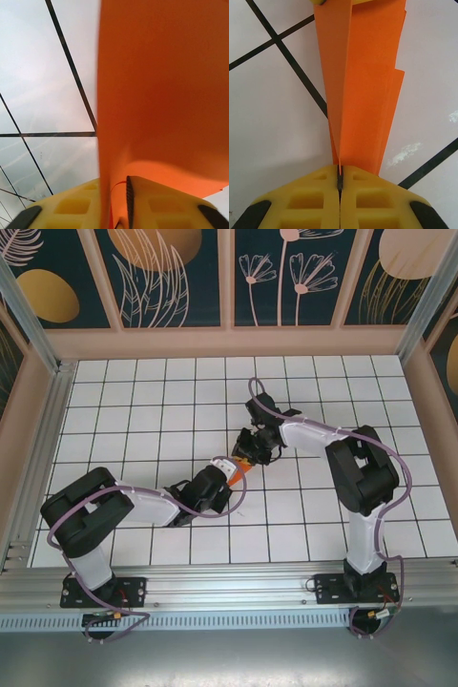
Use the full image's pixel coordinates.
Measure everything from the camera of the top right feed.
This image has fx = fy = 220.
alignment offset from the gripper axis to the paper plane at pixel (363, 84): Right by 1.1 centimetres, up by 2.9 centimetres
end effector approach offset of the paper plane at pixel (363, 84): 3.2 centimetres
